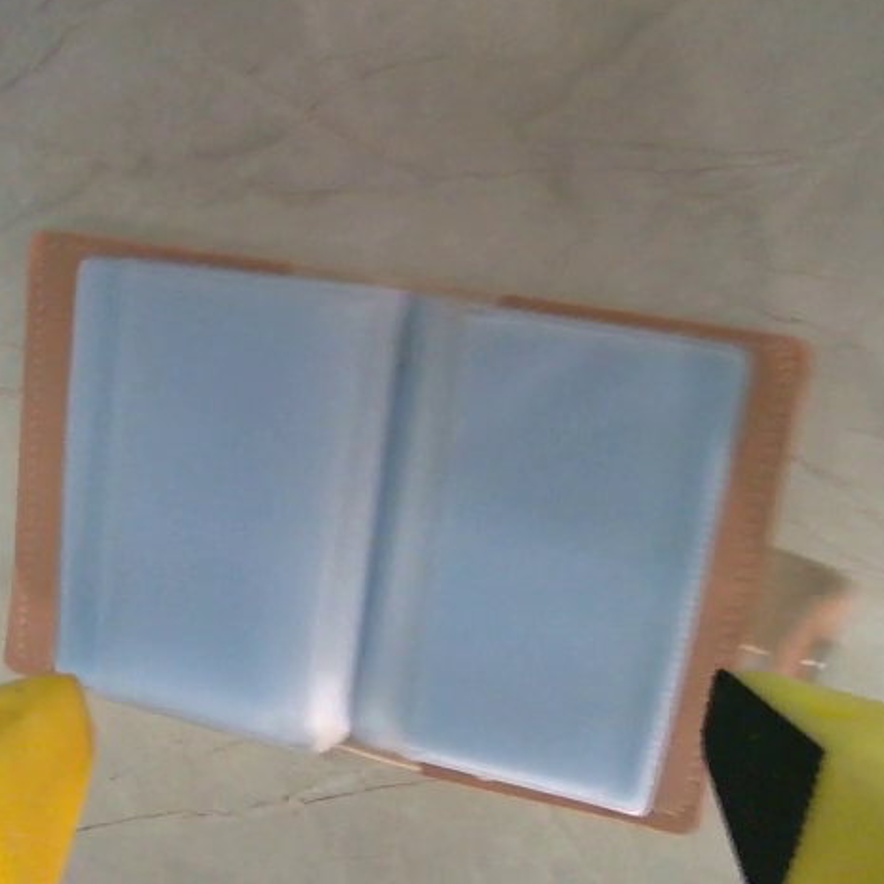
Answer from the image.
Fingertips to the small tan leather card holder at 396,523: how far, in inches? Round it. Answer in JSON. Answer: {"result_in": 2}
